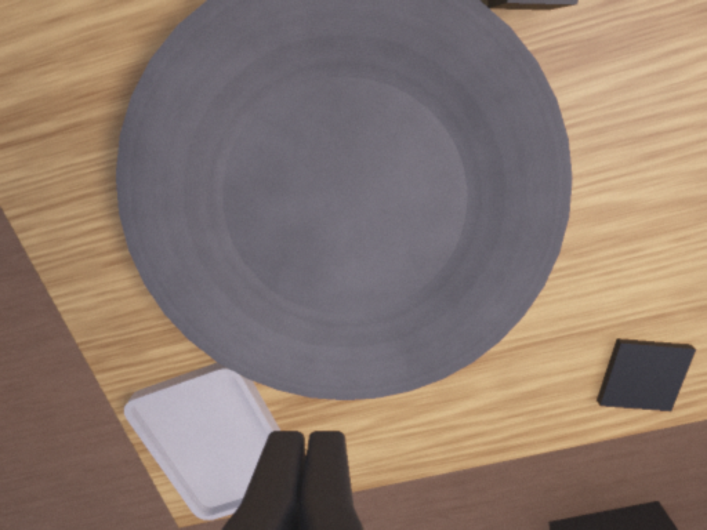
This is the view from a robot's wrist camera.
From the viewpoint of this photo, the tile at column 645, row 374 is 31.9 centimetres away.
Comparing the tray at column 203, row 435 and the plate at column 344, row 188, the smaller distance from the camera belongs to the plate.
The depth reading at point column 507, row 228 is 27.6 centimetres.
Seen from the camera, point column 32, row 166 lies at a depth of 27.5 centimetres.
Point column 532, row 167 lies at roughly 26.0 centimetres from the camera.
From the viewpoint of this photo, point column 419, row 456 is 35.1 centimetres away.
